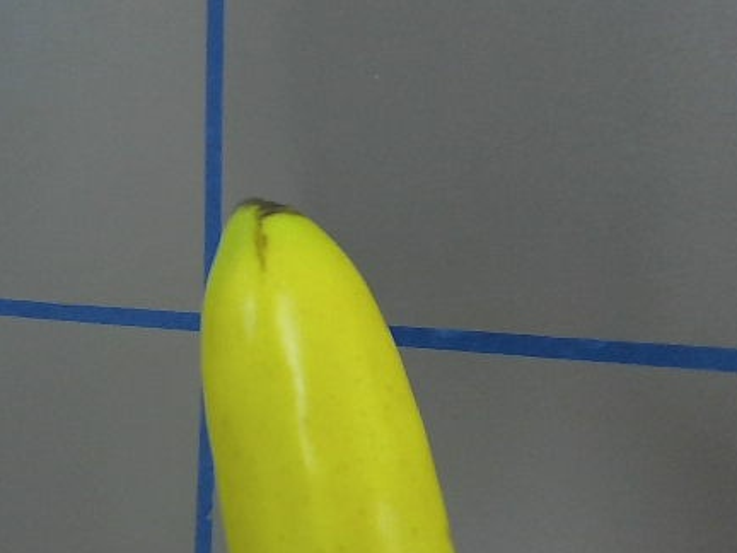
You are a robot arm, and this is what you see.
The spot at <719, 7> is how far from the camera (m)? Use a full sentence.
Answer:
Along the camera's viewing axis, the spot at <719, 7> is 0.348 meters out.
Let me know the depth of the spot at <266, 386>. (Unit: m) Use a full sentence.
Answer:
The picture puts the spot at <266, 386> at a depth of 0.138 meters.
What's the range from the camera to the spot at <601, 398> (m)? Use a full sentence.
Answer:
Relative to the camera, the spot at <601, 398> sits at a depth of 0.359 meters.
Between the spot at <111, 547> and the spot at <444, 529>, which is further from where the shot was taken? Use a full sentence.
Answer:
Ranking the spot at <444, 529> and the spot at <111, 547> by depth, the farther comes out as the spot at <111, 547>.
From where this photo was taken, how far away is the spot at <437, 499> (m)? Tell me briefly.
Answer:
The spot at <437, 499> sits 0.148 meters from the camera.
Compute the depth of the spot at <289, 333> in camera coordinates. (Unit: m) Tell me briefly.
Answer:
The spot at <289, 333> is at a depth of 0.141 meters.
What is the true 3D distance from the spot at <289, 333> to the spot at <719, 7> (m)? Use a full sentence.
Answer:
Going straight from the spot at <289, 333> to the spot at <719, 7> covers 0.289 meters.
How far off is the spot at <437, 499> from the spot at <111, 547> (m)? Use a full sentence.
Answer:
The direct distance between the spot at <111, 547> and the spot at <437, 499> works out to 0.343 meters.
